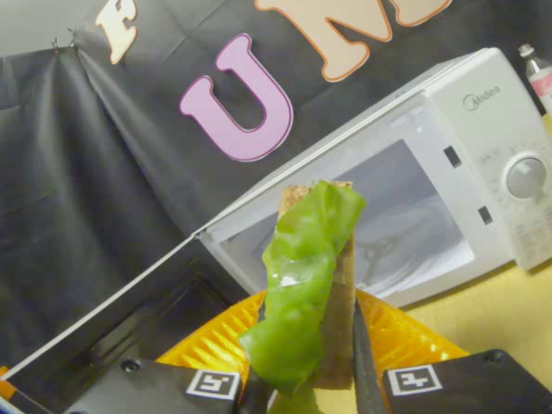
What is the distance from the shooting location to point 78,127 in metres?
0.80

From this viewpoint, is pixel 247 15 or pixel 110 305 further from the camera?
pixel 247 15

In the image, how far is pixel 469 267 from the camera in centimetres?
29.0

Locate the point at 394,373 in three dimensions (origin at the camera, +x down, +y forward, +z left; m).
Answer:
(0.056, 0.069, -0.032)

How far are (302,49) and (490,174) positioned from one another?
0.53 metres

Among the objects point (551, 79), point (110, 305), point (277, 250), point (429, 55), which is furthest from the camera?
point (429, 55)

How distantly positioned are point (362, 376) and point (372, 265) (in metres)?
0.37

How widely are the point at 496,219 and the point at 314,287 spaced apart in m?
0.23

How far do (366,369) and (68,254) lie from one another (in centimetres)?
89.5

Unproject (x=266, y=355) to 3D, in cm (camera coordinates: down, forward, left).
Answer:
(5.6, 8.8, 0.4)

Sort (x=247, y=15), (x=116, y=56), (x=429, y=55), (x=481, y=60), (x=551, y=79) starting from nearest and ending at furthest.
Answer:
(x=481, y=60) → (x=551, y=79) → (x=429, y=55) → (x=247, y=15) → (x=116, y=56)

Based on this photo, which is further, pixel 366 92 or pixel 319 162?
pixel 366 92

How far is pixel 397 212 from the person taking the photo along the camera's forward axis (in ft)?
1.70

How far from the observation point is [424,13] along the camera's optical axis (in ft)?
1.39

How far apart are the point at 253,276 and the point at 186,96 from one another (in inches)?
24.42

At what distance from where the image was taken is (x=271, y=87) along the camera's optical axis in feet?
2.10

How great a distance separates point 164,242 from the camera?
0.88 meters

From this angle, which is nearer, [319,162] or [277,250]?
[277,250]

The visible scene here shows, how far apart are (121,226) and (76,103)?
52.2cm

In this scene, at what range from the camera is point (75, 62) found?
86.4cm

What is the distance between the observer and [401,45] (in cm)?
48.2

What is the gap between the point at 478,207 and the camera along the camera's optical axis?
240mm

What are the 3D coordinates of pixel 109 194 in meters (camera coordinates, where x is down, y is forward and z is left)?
(-0.025, 0.813, 0.514)
